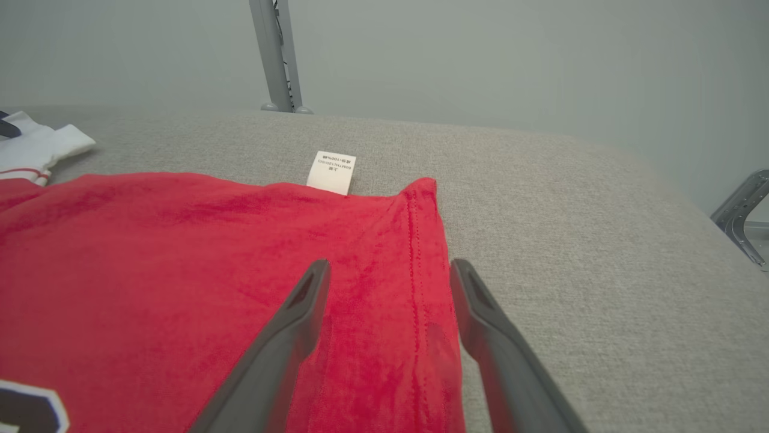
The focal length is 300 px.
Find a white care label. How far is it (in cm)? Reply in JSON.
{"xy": [329, 178], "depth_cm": 18.1}
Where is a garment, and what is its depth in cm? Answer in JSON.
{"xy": [156, 262], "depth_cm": 13.7}
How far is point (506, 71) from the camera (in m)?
0.512
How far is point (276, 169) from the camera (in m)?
0.209
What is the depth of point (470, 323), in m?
0.082
